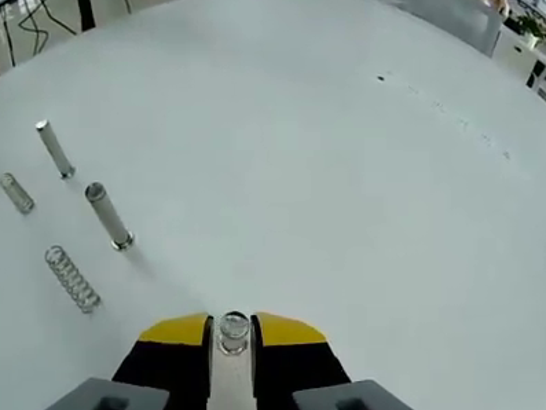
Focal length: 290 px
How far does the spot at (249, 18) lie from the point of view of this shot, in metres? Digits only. 0.461
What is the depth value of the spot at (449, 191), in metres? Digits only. 0.253
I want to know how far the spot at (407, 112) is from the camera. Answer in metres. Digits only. 0.328
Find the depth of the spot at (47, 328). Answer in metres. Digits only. 0.133
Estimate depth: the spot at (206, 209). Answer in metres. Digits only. 0.207
